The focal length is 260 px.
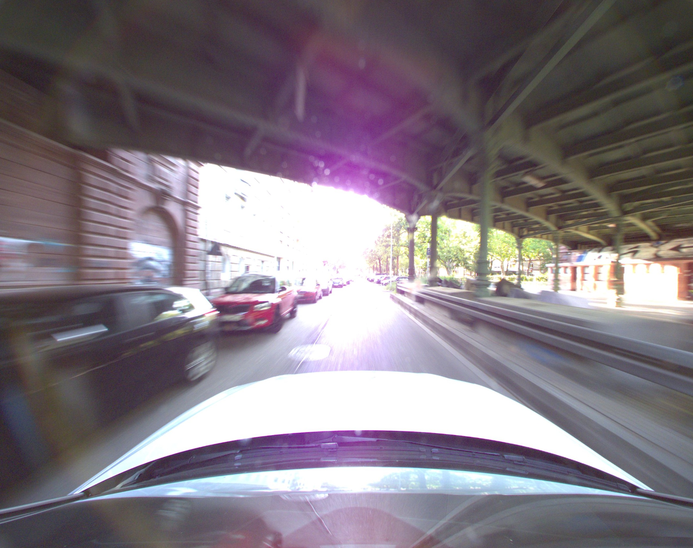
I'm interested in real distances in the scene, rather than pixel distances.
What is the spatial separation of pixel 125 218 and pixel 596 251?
37.0 m

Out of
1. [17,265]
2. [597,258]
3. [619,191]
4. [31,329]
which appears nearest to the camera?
[31,329]

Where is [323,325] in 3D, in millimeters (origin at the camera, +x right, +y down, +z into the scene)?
(-855, 1589, 7843)

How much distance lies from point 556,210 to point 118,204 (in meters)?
22.0

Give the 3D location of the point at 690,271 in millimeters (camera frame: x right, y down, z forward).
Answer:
(21938, -78, 16755)

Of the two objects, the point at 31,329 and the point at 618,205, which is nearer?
the point at 31,329

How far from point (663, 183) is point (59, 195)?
2097 cm

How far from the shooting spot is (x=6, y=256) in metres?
5.42

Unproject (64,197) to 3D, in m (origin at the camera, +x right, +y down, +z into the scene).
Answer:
(-7.16, -1.85, 6.47)

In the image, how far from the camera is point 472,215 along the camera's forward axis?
58.8 ft

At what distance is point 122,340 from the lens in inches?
104

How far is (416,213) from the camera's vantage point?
13851 mm

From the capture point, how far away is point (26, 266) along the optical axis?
5.76 meters

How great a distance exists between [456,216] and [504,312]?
13.5m

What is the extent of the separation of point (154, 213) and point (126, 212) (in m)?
1.77

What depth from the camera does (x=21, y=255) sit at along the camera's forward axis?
5.64 metres

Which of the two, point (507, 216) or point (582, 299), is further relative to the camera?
point (507, 216)

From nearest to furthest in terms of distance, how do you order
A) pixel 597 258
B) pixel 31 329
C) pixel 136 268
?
1. pixel 31 329
2. pixel 136 268
3. pixel 597 258

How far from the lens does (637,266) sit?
19737 mm

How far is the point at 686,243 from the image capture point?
19121mm

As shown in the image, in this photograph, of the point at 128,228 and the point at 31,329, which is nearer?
the point at 31,329

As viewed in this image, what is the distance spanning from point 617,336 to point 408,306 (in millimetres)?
7876

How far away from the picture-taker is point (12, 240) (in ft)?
18.0
